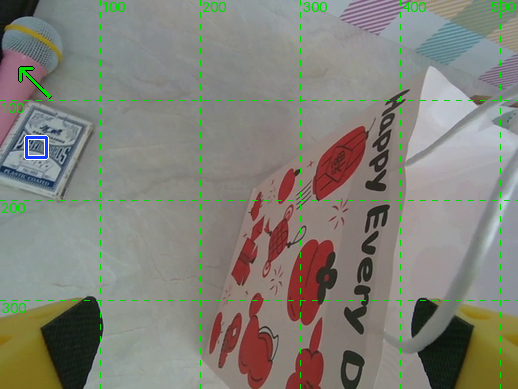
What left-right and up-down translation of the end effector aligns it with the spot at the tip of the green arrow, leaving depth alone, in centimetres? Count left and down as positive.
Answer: (23.4, -4.9)
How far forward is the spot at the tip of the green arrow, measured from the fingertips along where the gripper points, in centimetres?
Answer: 27.1
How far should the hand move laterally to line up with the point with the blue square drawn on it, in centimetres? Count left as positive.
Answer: 22.0
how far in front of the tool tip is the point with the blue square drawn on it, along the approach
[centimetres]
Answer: 24.0
